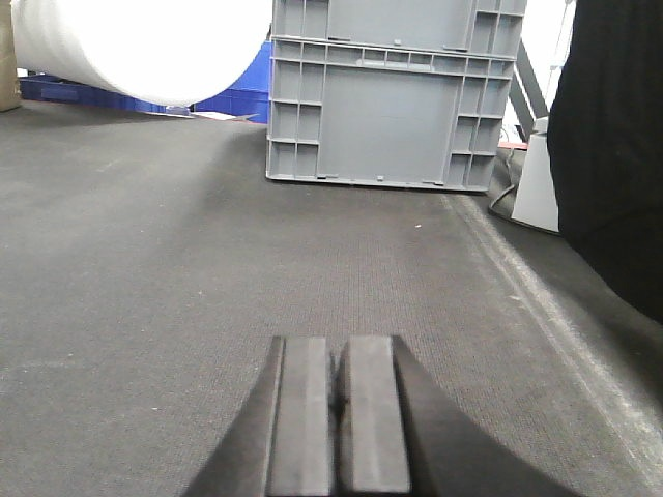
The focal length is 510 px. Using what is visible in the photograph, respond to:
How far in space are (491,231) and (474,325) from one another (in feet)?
1.00

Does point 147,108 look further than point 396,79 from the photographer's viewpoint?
Yes

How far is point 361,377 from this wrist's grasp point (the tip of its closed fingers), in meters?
0.01

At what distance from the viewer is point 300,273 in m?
0.57

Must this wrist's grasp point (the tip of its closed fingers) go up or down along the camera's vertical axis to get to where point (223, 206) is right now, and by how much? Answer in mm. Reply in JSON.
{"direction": "up", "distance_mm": 66}

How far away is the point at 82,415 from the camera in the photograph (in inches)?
13.00

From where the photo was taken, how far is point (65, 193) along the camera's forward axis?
29.73 inches

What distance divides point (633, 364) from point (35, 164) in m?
0.91

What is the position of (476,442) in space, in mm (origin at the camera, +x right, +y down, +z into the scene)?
(22, 32, 77)

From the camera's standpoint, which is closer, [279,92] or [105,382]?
[105,382]

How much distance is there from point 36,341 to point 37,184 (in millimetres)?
457

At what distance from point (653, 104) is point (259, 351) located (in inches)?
14.53

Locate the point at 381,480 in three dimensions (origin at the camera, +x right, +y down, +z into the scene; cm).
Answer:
(0.9, 4.3, 8.9)

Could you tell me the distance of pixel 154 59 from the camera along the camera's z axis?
4.281 feet

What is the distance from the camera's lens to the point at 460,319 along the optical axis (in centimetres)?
49.9

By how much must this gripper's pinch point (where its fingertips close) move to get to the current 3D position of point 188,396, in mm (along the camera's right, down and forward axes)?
(-98, 84, 235)

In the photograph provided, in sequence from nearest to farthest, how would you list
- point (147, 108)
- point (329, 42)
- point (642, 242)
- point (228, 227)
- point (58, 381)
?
point (58, 381), point (642, 242), point (228, 227), point (329, 42), point (147, 108)

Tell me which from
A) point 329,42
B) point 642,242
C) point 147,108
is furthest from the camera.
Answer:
point 147,108

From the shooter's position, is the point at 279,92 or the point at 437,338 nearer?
the point at 437,338

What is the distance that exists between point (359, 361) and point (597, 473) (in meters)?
0.29

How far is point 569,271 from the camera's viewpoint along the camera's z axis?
2.105 feet

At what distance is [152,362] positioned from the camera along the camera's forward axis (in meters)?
0.39

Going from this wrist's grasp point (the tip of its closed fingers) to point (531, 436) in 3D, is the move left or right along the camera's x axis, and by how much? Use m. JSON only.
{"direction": "right", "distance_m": 0.136}

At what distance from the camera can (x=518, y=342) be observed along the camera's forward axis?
1.533 feet

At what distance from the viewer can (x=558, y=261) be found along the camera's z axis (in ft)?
2.20

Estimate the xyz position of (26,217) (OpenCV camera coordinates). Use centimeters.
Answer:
(-38.1, -1.6, 65.0)

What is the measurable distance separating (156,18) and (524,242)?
102.7 centimetres
